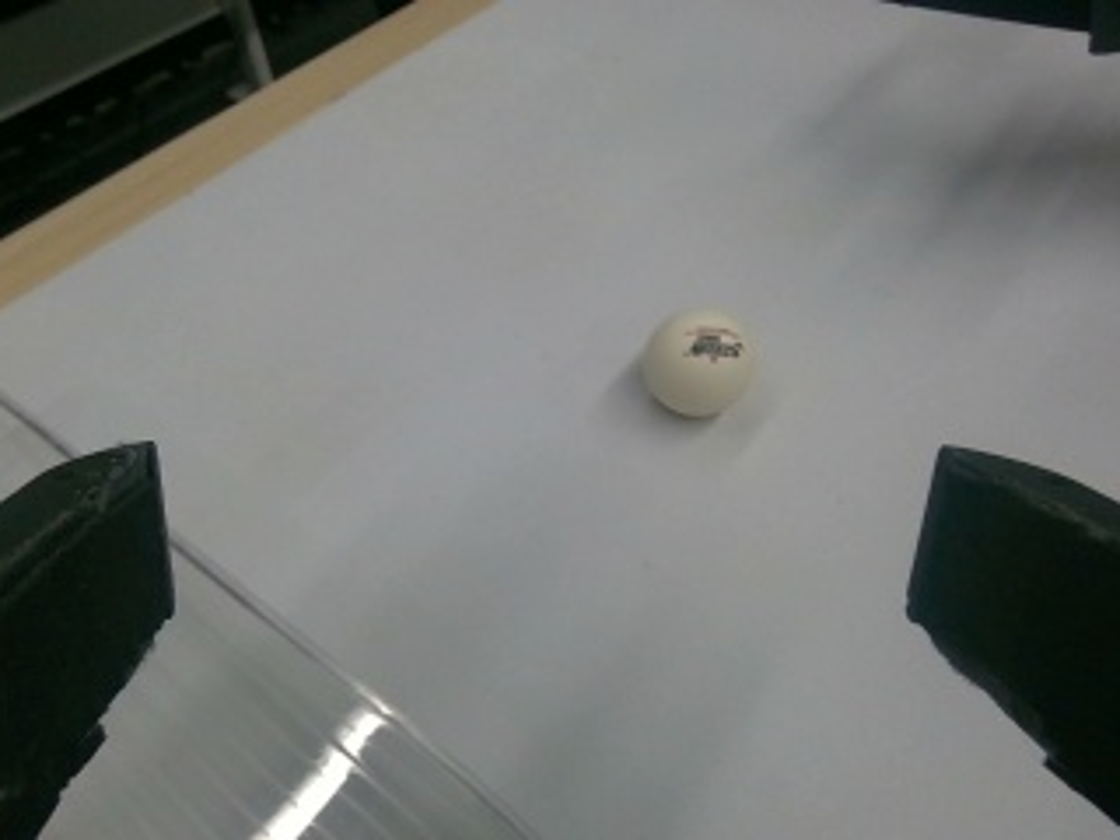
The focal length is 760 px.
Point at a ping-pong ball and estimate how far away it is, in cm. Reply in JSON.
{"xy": [701, 355], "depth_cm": 26.8}
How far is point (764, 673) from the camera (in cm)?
23.4
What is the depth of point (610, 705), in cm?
23.2
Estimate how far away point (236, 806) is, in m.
0.222
